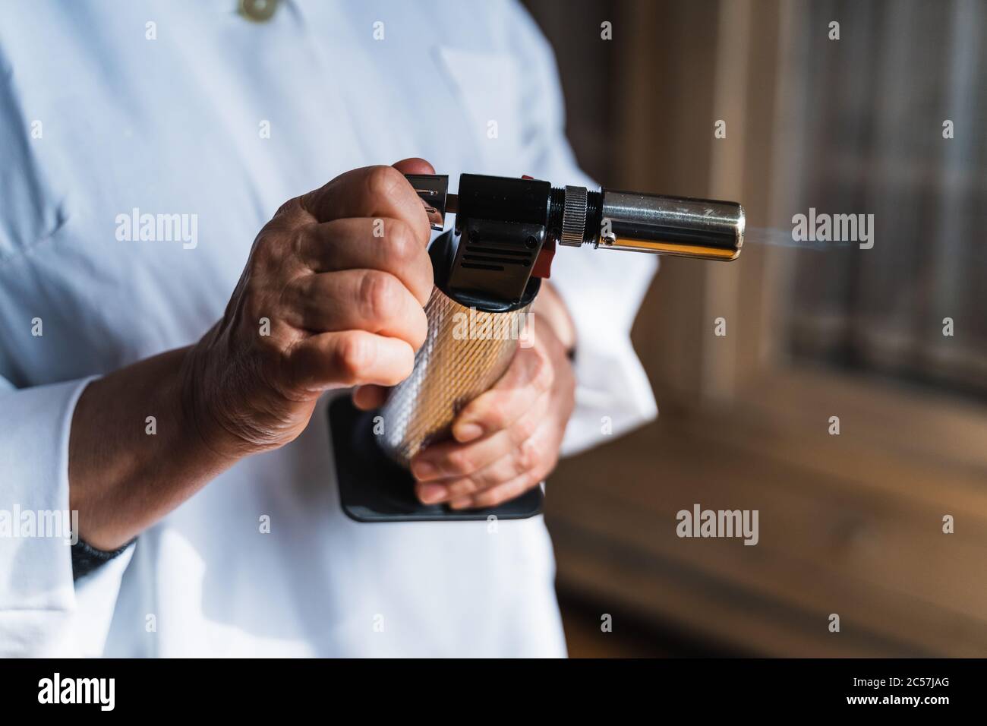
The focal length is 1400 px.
the kitchen torch width (real): 12 cm
